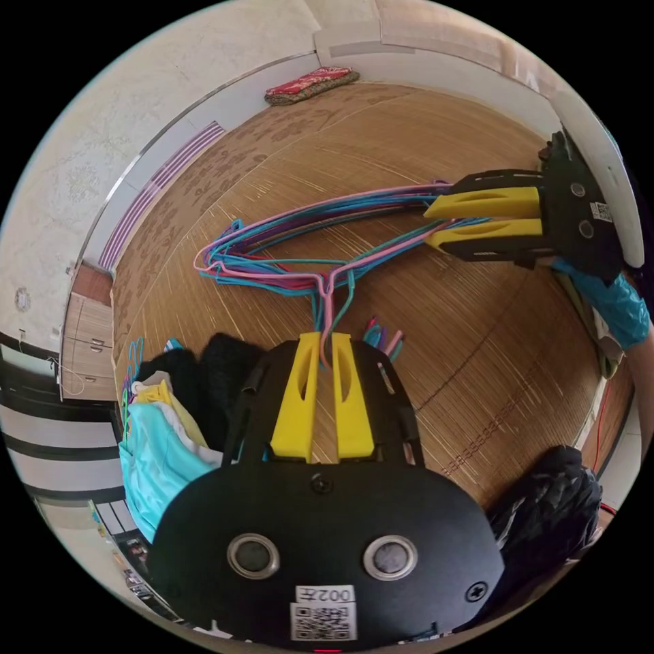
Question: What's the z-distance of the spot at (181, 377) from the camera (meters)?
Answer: 0.301 meters, roughly.

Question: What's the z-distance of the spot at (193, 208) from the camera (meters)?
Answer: 0.570 meters, roughly.

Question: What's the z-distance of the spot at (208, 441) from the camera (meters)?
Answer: 0.244 meters, roughly.

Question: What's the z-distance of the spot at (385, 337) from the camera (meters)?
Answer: 0.271 meters, roughly.

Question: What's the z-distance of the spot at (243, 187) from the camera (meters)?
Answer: 0.483 meters, roughly.

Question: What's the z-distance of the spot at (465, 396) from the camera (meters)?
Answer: 0.222 meters, roughly.

